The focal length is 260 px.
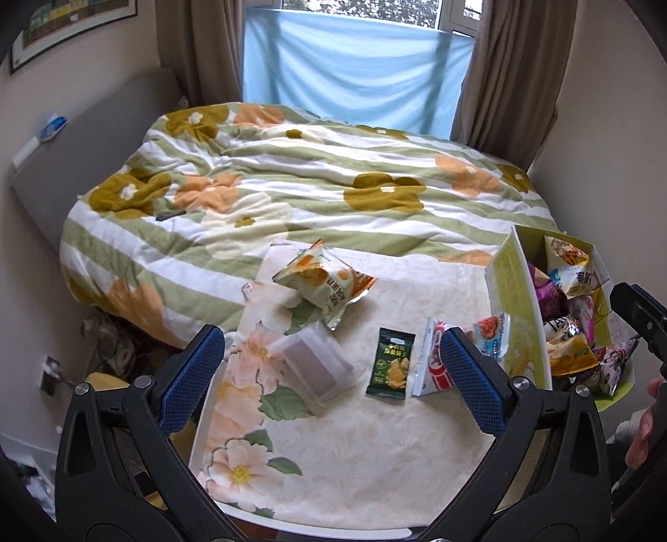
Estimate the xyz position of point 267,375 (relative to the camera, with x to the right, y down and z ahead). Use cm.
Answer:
(-8.9, 15.8, 30.8)

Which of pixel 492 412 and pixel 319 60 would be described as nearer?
pixel 492 412

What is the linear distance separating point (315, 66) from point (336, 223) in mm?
1046

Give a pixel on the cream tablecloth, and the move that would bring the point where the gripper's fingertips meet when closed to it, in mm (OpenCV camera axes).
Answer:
(375,459), offset (52, 218, 114)

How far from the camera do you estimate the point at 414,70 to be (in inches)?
43.18

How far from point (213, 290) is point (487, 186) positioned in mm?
1038

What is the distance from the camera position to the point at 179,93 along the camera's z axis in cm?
106.1

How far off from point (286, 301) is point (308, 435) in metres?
0.20

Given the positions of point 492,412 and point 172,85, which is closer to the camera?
point 492,412

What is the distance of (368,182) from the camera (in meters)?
0.86

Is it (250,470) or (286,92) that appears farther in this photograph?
(286,92)

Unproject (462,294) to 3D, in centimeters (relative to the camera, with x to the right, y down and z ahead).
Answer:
(22.2, 6.6, 40.4)

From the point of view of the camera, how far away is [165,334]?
1.931ft

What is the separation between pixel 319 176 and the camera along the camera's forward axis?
87.7 cm

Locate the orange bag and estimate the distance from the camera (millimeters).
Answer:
[324, 283], 343 millimeters

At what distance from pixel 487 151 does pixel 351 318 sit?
142.5cm

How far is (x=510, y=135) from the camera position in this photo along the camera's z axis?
111.8 cm

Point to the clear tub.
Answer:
(313, 367)

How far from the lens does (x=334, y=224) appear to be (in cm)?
73.4

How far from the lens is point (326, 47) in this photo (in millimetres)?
1056
